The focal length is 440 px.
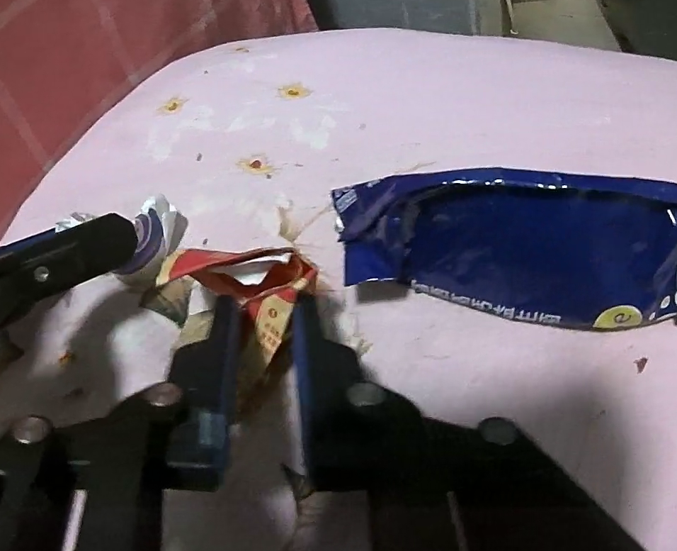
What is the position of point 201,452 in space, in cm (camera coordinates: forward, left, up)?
(7.0, 2.3, -3.2)

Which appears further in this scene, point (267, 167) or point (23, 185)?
point (23, 185)

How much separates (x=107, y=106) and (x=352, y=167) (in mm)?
218

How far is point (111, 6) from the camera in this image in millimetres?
239

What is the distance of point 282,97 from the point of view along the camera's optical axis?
0.657 feet

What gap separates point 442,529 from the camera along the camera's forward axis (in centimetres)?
5.5

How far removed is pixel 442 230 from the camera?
0.118 m

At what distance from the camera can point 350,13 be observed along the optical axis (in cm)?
55.4

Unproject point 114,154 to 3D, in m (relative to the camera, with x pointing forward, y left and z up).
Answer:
(0.208, 0.122, 0.064)

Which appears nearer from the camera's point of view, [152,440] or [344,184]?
[152,440]

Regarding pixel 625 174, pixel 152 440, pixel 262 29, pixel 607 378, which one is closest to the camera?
pixel 152 440

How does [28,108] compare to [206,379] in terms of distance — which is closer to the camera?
[206,379]

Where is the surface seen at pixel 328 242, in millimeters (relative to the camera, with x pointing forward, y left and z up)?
(157, 4, 12)

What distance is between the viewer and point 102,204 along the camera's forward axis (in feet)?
0.611

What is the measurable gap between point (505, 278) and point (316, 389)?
0.208 ft

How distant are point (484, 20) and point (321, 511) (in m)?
0.614

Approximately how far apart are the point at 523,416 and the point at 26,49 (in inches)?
12.38

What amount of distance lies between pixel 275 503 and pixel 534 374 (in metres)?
0.077

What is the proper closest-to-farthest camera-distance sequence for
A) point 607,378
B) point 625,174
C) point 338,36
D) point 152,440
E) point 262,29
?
1. point 152,440
2. point 607,378
3. point 625,174
4. point 338,36
5. point 262,29

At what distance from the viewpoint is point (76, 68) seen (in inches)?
9.24

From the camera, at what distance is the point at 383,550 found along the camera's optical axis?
0.173 ft

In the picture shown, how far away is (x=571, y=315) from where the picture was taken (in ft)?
0.370

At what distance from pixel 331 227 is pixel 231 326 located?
6.9 cm
